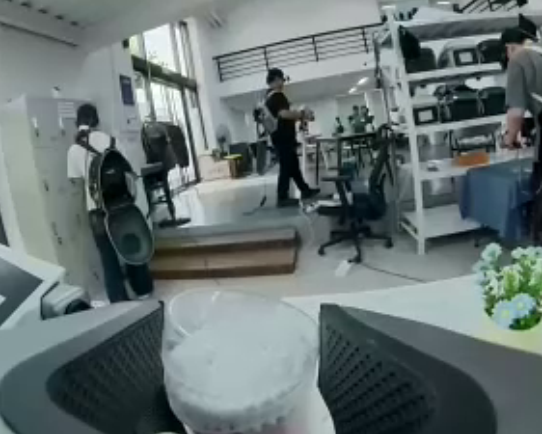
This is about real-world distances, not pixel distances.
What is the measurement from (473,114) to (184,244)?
2.97m

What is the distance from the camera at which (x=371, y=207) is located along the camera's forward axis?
246.3 centimetres

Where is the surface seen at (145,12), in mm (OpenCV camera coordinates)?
(-1323, -2131, 2405)

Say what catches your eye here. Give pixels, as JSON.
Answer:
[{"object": "clear lid", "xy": [238, 355]}]

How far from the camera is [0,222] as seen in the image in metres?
2.03

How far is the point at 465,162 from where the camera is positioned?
2224 millimetres

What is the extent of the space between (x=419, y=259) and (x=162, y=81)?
4724mm

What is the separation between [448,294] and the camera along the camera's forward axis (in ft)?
2.06

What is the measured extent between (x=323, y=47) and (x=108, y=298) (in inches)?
190.41

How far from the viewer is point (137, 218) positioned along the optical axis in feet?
6.95

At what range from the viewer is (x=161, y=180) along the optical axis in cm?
387.8

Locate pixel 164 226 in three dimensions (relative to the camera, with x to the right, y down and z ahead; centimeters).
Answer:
(-130.0, 14.4, 345.2)

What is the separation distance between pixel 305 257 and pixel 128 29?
3.05m

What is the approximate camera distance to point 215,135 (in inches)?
192.08

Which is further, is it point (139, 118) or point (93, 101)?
point (139, 118)

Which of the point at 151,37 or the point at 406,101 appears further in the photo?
the point at 151,37

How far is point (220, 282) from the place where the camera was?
96.30 inches

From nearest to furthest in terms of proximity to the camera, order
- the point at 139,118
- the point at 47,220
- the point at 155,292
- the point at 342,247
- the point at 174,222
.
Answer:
the point at 47,220 < the point at 155,292 < the point at 342,247 < the point at 174,222 < the point at 139,118
